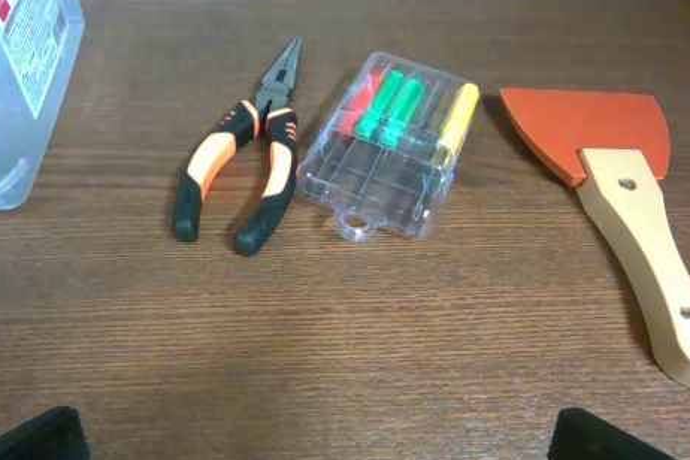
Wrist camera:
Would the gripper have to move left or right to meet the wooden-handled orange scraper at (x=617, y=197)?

right

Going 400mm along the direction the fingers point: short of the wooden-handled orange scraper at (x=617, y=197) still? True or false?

false

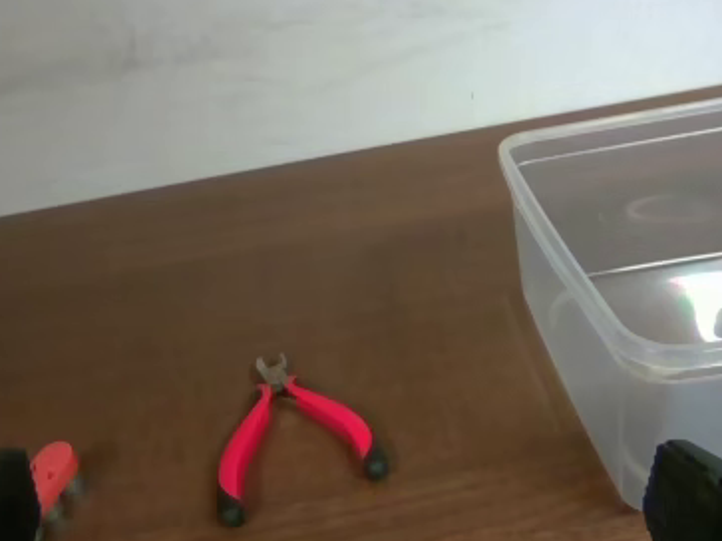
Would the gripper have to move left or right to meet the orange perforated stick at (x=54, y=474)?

left

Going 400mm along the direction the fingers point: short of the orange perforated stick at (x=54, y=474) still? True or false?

false

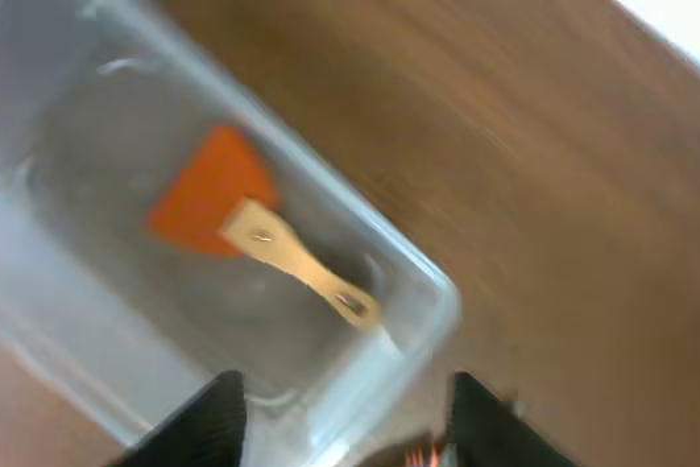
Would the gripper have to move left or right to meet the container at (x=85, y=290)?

left

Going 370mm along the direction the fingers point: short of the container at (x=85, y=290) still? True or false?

false

